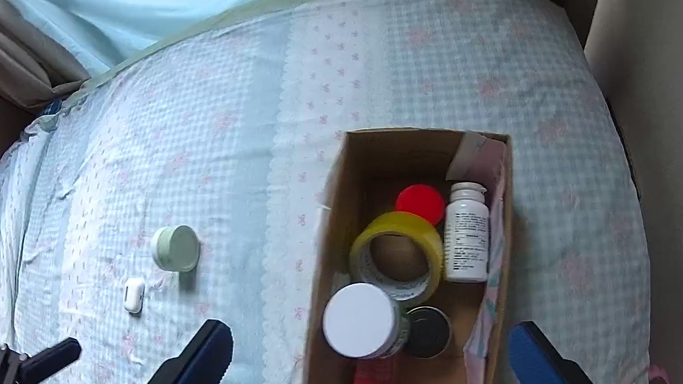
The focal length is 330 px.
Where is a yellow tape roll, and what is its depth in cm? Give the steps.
Position in the image: (413, 292)
Edges: (361, 233), (440, 277)
Size in pixels = sqrt((440 - 361)^2 + (277 - 233)^2) = 90 px
Physical size ≈ 8.9 cm
Depth = focal length * physical size / size in pixels = 330 * 8.9 / 90 = 32.6 cm
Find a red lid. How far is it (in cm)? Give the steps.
Position in the image: (421, 200)
Edges: (400, 192), (444, 210)
Size in pixels = sqrt((444 - 400)^2 + (210 - 192)^2) = 48 px
Physical size ≈ 5.2 cm
Depth = focal length * physical size / size in pixels = 330 * 5.2 / 48 = 35.8 cm
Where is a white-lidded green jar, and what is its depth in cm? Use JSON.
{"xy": [174, 244], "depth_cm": 40.6}
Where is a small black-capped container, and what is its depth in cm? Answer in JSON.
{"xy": [427, 324], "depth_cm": 31.9}
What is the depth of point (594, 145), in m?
0.371
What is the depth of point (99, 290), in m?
0.486
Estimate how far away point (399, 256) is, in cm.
38.6
